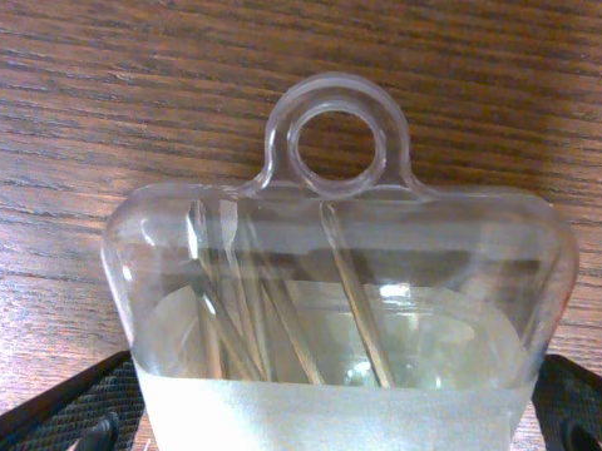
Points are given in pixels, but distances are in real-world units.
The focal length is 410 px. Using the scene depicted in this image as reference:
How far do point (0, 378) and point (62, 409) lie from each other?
0.053 metres

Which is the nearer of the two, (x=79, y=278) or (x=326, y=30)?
(x=326, y=30)

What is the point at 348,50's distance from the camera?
2.97 inches

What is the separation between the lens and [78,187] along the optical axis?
0.089 meters

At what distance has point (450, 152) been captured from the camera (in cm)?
8.1

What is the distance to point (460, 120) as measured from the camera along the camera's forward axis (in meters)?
0.079

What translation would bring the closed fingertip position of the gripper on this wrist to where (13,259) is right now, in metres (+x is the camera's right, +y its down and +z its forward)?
(-0.072, -0.027, 0.002)

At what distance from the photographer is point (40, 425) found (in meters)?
0.067

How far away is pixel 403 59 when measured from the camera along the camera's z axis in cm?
7.5

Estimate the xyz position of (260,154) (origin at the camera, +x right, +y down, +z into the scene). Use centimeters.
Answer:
(-0.8, -1.4, 8.4)

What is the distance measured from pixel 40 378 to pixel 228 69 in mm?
92

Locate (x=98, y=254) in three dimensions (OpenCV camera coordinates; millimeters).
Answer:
(-45, 7, 95)

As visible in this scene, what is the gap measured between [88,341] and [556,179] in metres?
0.115

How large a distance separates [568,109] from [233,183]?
6.9cm

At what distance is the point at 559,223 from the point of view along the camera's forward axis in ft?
0.277

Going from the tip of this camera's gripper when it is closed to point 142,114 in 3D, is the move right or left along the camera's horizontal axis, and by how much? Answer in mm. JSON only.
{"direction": "left", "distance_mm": 39}

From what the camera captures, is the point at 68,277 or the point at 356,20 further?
the point at 68,277

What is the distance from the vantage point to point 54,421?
0.070 m

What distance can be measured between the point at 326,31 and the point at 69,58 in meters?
0.049

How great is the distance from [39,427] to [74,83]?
6.1 centimetres

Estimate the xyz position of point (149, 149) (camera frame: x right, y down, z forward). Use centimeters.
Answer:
(-3.0, -1.5, 8.5)

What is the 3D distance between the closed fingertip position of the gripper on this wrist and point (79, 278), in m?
0.062

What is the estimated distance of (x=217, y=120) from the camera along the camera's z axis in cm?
8.2

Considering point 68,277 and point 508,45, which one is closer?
point 508,45
